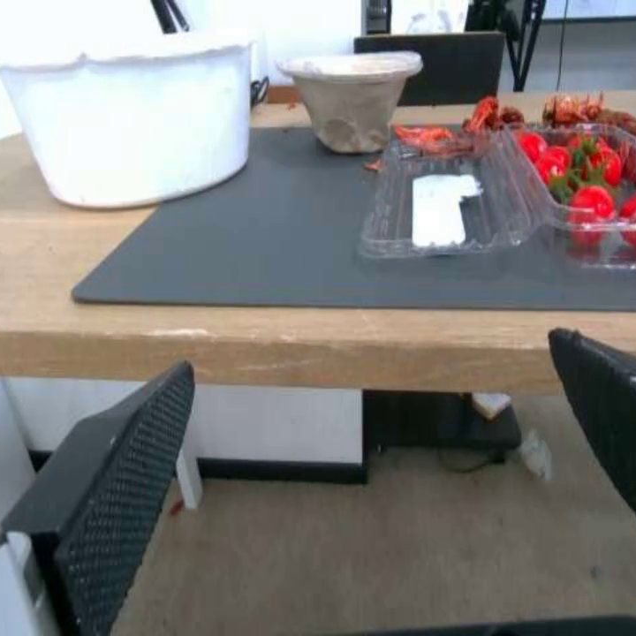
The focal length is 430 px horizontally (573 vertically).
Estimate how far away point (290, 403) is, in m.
1.068
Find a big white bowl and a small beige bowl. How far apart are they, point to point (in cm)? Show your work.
Big white bowl: at (131, 114), depth ≈ 32.5 cm
Small beige bowl: at (351, 96), depth ≈ 39.9 cm
Difference across the image ≈ 17.4 cm
Depth difference = 39.9 − 32.5 = 7.4 cm
Total distance = √(difference across the image² + depth difference²) = √(17.4² + 7.4²) = 18.9 cm
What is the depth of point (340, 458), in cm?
111.1
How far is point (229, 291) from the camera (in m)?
0.248
